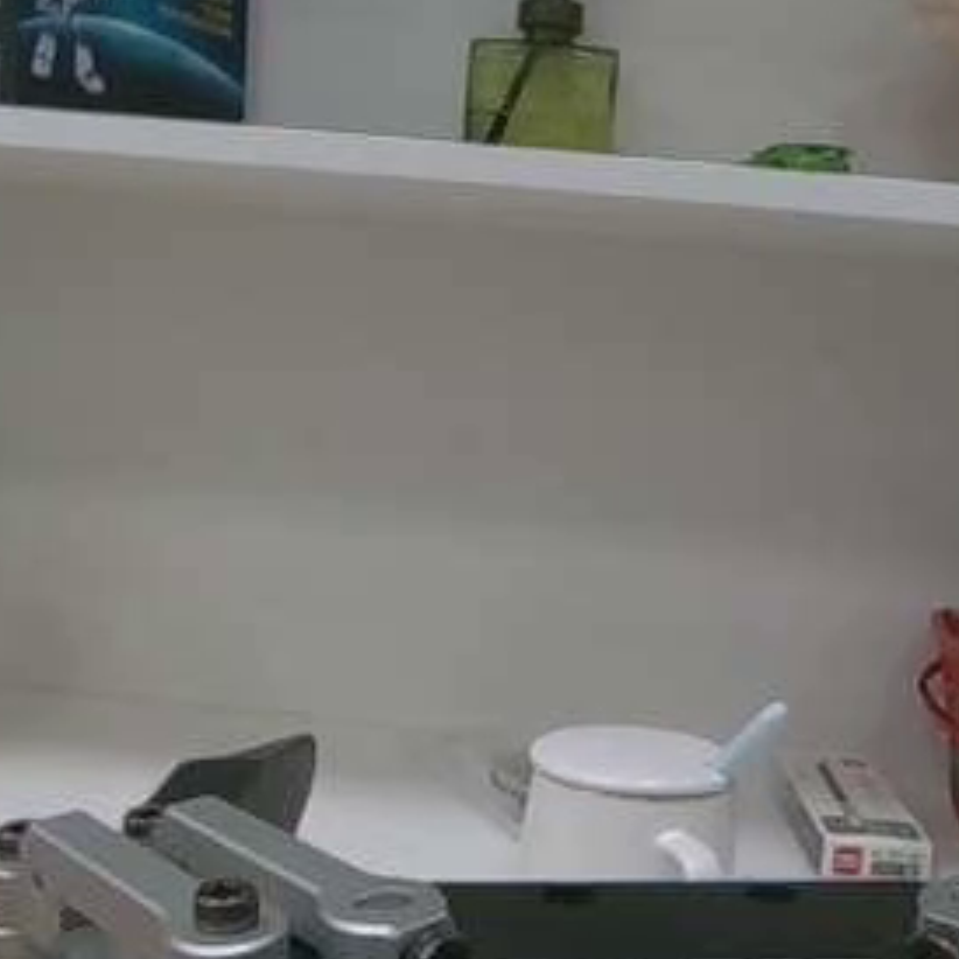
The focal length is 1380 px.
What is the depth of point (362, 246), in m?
0.86
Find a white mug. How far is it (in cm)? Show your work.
Position in the image: (628, 803)
Edges: (526, 803), (733, 803)
Span in pixels = 733 - 526 = 207 px
True span ≈ 8.0 cm
Distance = focal length · true span / span in pixels = 1380 · 8.0 / 207 = 53.3 cm
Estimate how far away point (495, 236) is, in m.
0.85
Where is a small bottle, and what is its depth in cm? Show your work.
Position in the image: (568, 110)
Edges: (472, 65), (618, 77)
Span in pixels = √((618 - 472)² + (77 - 65)²) = 146 px
True span ≈ 8.6 cm
Distance = focal length · true span / span in pixels = 1380 · 8.6 / 146 = 81.3 cm
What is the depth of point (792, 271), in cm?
84.3
